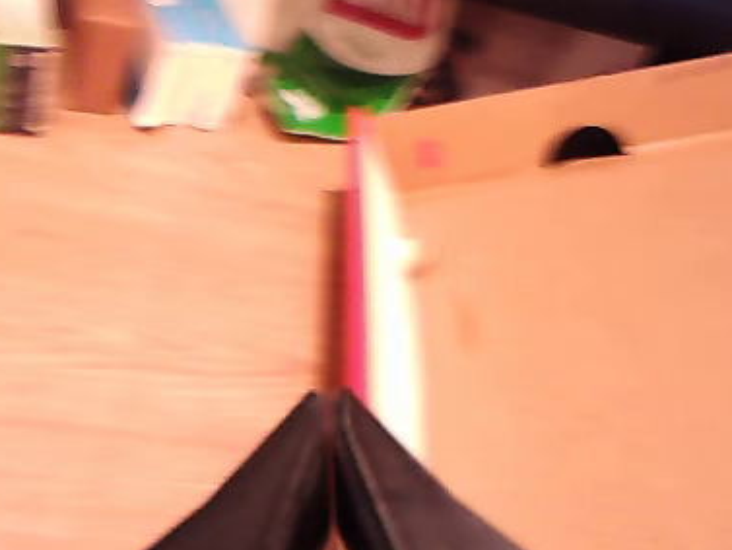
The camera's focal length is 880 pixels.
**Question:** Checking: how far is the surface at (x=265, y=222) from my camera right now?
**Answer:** Estimated at 0.446 metres.

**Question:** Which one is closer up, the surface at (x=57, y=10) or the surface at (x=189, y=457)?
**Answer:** The surface at (x=189, y=457), I think.

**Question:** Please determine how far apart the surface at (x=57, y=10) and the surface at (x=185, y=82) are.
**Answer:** Straight line: 0.090 metres.

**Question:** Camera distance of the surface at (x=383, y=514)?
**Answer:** 0.094 metres from the camera.

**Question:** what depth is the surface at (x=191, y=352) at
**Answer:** About 0.344 metres.

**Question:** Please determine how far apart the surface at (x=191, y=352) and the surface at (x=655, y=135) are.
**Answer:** About 0.243 metres apart.

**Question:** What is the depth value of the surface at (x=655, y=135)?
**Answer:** Depth: 0.428 metres.

